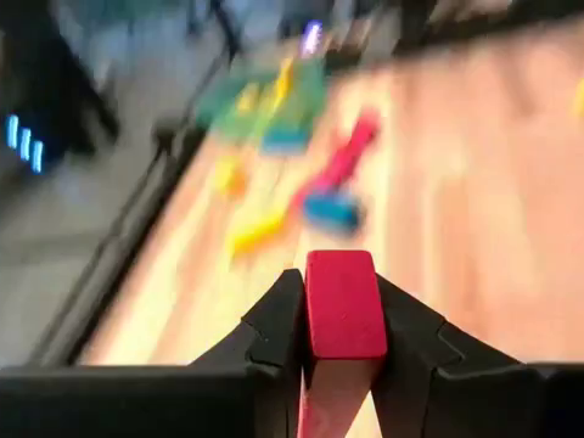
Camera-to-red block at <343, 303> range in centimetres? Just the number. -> 7.9
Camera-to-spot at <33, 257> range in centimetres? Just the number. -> 236.1
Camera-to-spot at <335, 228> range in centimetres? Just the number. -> 41.6
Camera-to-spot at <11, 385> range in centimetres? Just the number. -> 3.5
